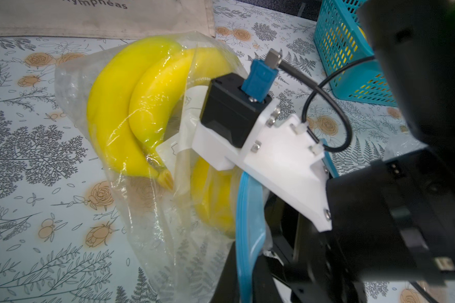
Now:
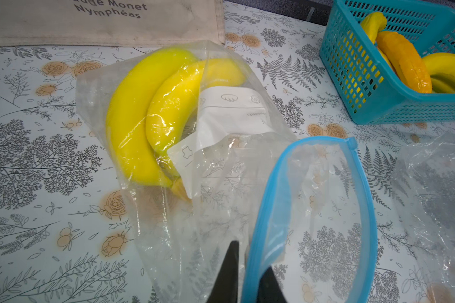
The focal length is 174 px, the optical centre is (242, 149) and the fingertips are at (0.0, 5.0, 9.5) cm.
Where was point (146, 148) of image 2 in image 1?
[131, 138]
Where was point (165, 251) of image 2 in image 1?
[152, 241]
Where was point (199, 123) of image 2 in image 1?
[186, 115]
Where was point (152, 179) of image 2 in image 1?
[139, 171]
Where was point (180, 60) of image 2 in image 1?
[165, 49]
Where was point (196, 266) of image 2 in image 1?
[184, 256]
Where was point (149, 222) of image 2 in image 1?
[136, 212]
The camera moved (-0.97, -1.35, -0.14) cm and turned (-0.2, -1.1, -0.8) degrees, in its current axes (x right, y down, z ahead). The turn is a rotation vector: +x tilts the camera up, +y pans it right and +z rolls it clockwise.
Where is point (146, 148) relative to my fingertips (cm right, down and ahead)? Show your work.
Same point in image 1: (131, 138)
Lens distortion: small, but non-square pixels can throw off triangulation
Estimated depth ≈ 15.4 cm
Right of the camera = (x - centre x) * depth / focal length = (146 - 242) * 15.4 / 174 = -8.5 cm
Down from the camera = (y - centre y) * depth / focal length = (148 - 149) * 15.4 / 174 = -0.1 cm
From the fingertips = (right, down, depth) - fingertips = (-8.5, -0.1, 15.4) - (0.0, 5.0, 9.5) = (-8.5, -5.1, 5.9) cm
If I closed now, would that point be between the fingertips? no
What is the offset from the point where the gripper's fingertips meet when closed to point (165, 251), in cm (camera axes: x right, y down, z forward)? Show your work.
Same point in image 1: (152, 241)
Lens distortion: small, but non-square pixels can throw off triangulation
Estimated depth ≈ 17.7 cm
Right of the camera ≈ -7.9 cm
Down from the camera ≈ 9.7 cm
From the fingertips = (right, down, depth) - fingertips = (-7.9, 9.7, 17.7) - (0.0, 5.0, 9.5) = (-7.9, 4.7, 8.2) cm
If I closed now, would that point be between the fingertips? no
